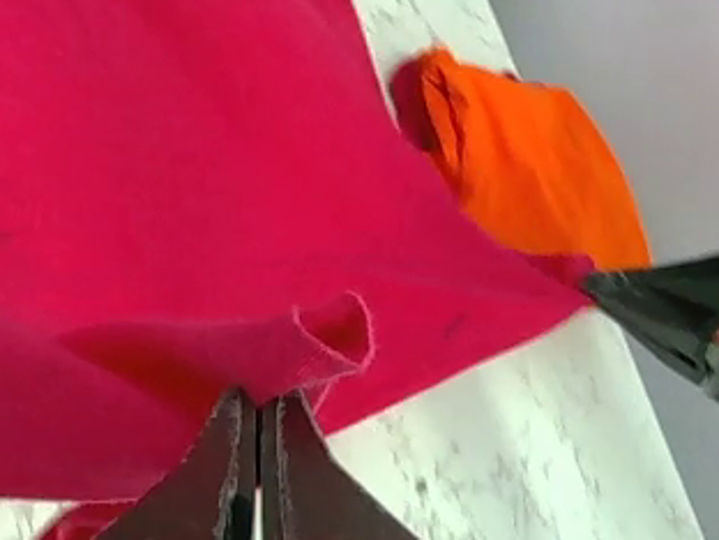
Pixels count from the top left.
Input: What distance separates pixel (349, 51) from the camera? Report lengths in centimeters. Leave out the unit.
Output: 63
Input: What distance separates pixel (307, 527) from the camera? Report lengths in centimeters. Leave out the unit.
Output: 9
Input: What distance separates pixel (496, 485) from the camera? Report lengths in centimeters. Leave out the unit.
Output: 64
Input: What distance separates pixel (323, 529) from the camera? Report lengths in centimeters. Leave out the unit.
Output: 8
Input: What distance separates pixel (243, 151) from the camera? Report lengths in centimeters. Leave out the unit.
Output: 53
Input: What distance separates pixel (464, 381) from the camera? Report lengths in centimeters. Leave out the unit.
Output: 66
